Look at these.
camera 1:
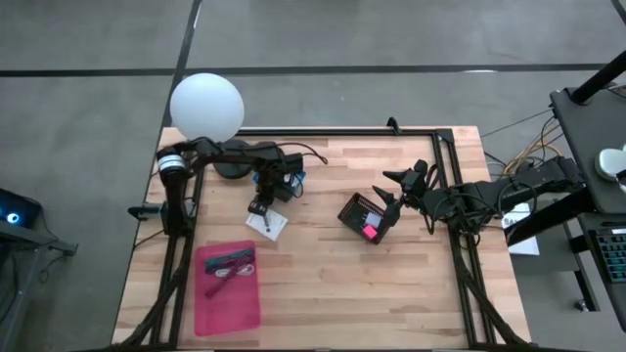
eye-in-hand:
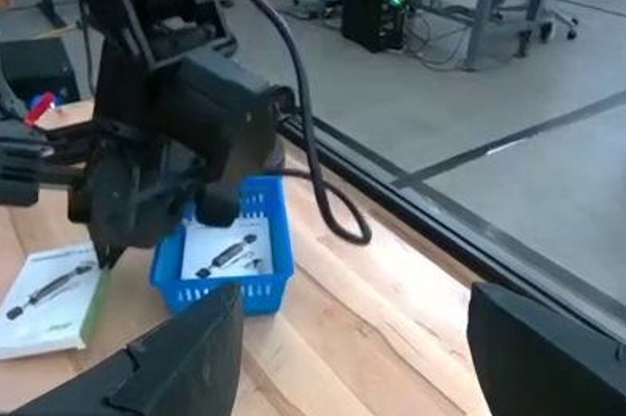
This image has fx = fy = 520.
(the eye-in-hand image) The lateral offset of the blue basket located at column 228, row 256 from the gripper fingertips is 9.5 centimeters to the left.
